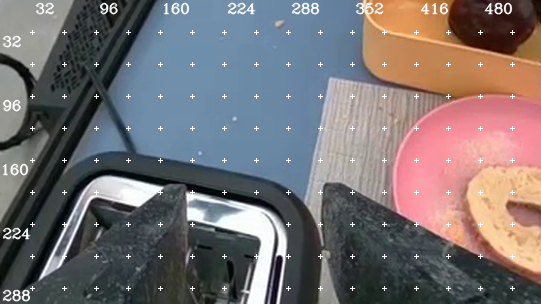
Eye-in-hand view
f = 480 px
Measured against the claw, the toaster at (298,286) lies right.
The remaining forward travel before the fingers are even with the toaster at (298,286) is 6 centimetres.
